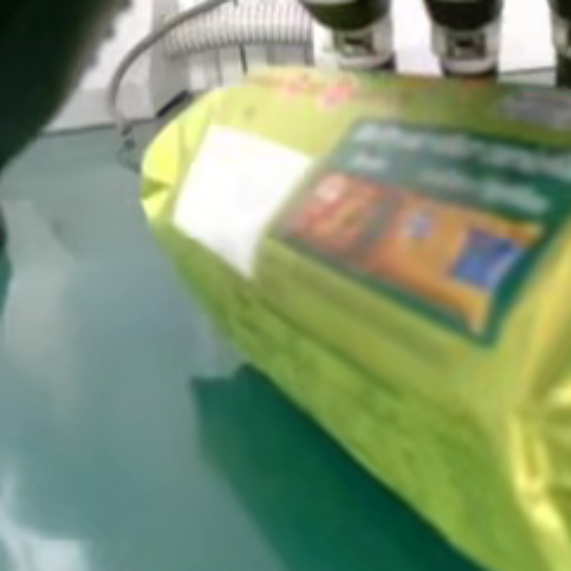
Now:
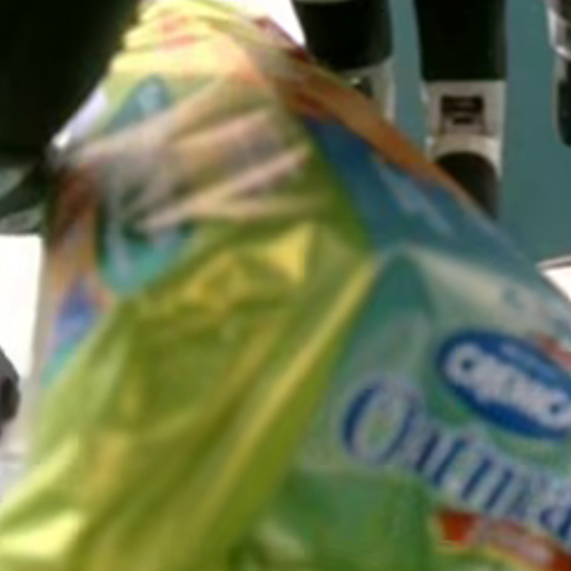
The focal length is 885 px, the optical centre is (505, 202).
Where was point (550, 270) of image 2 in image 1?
out of view
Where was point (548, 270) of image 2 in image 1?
out of view
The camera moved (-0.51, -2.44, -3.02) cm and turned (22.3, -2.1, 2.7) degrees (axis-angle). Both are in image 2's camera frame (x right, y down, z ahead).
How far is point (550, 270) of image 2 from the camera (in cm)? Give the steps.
Same point in image 1: out of view, so can't triangulate
Depth: about 58.8 cm
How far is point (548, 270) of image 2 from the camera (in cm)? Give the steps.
Same point in image 1: out of view, so can't triangulate
Depth: about 58.8 cm
